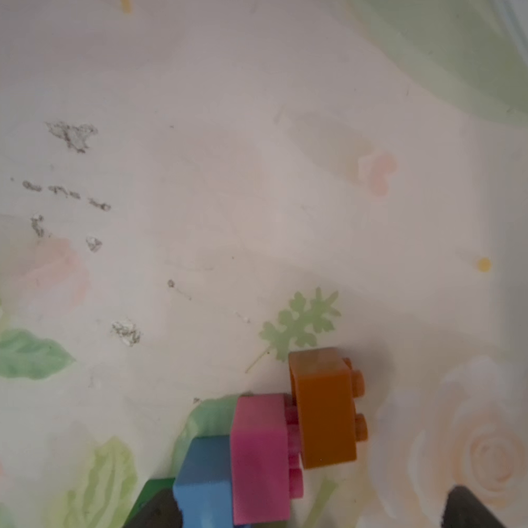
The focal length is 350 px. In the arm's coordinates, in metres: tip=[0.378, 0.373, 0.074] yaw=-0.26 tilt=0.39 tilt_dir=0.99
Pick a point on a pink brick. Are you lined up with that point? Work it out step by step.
Pink brick: pixel (259, 434)
Going straight down, the gripper lands at: (303, 445)
Error right in the picture: about -0.016 m
Error up in the picture: about 0.004 m
Picture right, in the arm's axes = (cos(yaw), sin(yaw)) = (cos(-0.26), sin(-0.26)) = (0.966, -0.257)
Picture up, in the arm's axes = (-sin(yaw), cos(yaw)) = (0.257, 0.966)
Move = error right * picture right + error up * picture up = -0.016 * (0.966, -0.257) + 0.004 * (0.257, 0.966) = (-0.014, 0.008) m
Goal = tip + move = (0.378, 0.373) + (-0.014, 0.008) = (0.364, 0.381) m
Distance to move = sqrt((-0.014)^2 + 0.008^2) = 0.016 m
Lined up (within 0.02 m)? 0.016 < 0.02, so yes
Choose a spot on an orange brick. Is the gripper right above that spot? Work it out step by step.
Orange brick: pixel (326, 384)
Going straight down, the gripper lands at: (303, 445)
Error right in the picture: about 0.008 m
Error up in the picture: about 0.021 m
Picture right, in the arm's axes = (cos(yaw), sin(yaw)) = (cos(-0.26), sin(-0.26)) = (0.966, -0.257)
Picture up, in the arm's axes = (-sin(yaw), cos(yaw)) = (0.257, 0.966)
Move = error right * picture right + error up * picture up = 0.008 * (0.966, -0.257) + 0.021 * (0.257, 0.966) = (0.013, 0.018) m
Goal = tip + move = (0.378, 0.373) + (0.013, 0.018) = (0.391, 0.391) m
Distance to move = sqrt(0.013^2 + 0.018^2) = 0.022 m
Lined up (within 0.02 m)? 0.022 >= 0.02, so no
